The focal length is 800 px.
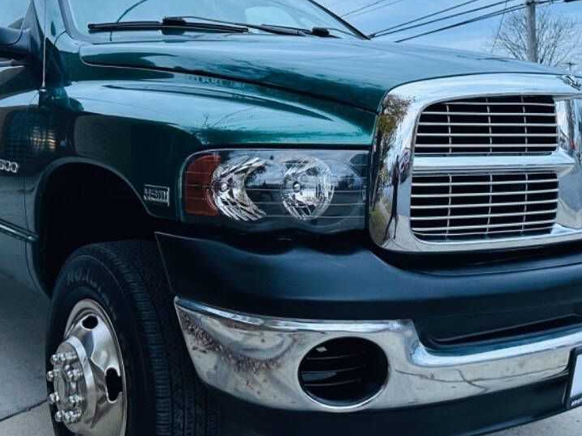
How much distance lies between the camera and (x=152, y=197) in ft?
6.96

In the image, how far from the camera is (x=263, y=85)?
7.19ft

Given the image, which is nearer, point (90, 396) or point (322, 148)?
point (322, 148)

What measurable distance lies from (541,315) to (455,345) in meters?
0.27

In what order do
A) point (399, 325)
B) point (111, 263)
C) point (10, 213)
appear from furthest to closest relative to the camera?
1. point (10, 213)
2. point (111, 263)
3. point (399, 325)

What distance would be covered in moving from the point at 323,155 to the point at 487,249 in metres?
0.51

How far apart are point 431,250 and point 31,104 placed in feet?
5.33

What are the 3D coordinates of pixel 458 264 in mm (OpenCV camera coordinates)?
(429, 117, 2075)

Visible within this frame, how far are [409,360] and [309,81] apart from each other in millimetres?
758

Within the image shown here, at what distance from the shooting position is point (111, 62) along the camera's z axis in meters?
2.61

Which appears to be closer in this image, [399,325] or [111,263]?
[399,325]

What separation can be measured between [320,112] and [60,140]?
40.9 inches

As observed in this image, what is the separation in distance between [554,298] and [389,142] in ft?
2.01

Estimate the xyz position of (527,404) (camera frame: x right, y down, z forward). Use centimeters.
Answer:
(62, 48, 216)

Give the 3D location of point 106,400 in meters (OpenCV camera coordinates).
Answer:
(-0.54, 0.53, 2.36)

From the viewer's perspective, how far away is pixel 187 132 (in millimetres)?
2040

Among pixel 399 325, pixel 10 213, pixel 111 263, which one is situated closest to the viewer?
pixel 399 325

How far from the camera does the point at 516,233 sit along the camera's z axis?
2.16 meters

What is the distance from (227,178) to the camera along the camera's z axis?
1944 millimetres

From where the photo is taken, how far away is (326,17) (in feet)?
13.0

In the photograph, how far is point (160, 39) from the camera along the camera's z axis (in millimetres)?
2753

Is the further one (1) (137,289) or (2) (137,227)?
(2) (137,227)

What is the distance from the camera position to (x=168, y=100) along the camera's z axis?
7.33 feet
